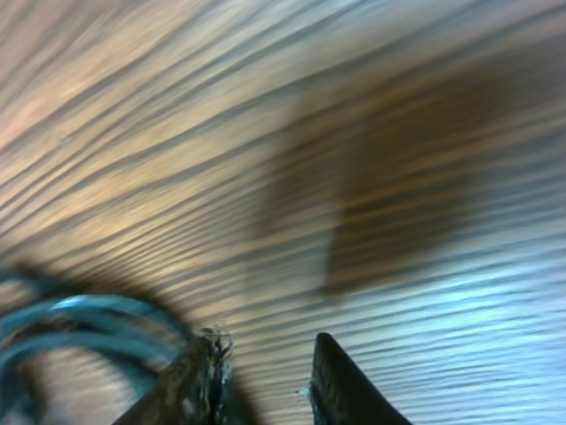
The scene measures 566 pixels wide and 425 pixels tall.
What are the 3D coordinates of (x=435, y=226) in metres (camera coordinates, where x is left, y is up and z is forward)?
(-0.037, -0.003, 0.094)

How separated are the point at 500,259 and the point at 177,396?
3.07 inches

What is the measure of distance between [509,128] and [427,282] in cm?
4.2

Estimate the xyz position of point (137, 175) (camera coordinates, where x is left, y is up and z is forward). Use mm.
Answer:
(44, 11, 113)

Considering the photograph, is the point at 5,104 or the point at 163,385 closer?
the point at 163,385

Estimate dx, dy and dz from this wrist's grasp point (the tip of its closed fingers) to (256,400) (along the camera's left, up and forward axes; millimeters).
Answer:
(6, -31, 38)

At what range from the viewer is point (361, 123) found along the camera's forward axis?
9.0 centimetres

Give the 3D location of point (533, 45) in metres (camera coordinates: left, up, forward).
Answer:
(-0.049, 0.033, 0.076)

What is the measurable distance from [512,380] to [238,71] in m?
0.108

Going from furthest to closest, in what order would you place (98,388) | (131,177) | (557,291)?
(98,388)
(131,177)
(557,291)

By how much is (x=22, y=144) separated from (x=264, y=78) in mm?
86

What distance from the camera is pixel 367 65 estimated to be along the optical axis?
86mm

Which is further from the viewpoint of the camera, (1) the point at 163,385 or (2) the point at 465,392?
(2) the point at 465,392

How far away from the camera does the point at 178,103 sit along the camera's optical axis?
0.101 meters

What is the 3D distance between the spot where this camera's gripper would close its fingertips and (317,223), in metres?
0.035

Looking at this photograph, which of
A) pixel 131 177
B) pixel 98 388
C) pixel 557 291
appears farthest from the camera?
pixel 98 388

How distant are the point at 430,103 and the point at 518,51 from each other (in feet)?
0.060

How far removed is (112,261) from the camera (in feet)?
0.423

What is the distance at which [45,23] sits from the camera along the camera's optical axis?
4.10 inches

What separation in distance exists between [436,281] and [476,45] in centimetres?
5.6

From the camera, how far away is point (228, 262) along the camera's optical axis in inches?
4.54

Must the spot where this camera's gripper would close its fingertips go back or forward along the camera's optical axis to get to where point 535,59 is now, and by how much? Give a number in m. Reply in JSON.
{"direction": "back", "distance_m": 0.018}

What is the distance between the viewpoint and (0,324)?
158mm

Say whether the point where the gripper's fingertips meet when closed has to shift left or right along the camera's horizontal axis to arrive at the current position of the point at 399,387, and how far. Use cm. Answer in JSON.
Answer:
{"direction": "right", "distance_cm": 3.8}

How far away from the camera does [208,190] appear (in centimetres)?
10.9

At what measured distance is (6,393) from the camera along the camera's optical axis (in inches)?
6.82

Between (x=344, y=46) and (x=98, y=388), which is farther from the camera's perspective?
(x=98, y=388)
